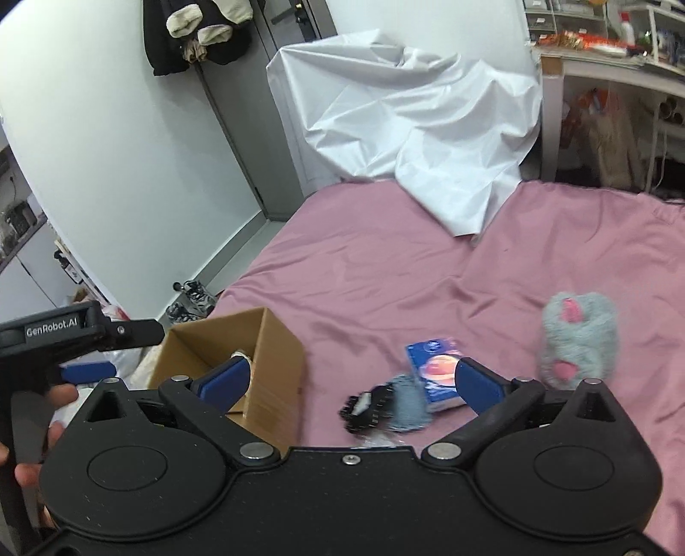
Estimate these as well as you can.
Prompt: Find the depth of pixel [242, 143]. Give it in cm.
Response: Depth: 138.0 cm.

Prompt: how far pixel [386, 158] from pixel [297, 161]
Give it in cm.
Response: I'd say 30.3 cm.

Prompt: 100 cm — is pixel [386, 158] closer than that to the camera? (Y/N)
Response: Y.

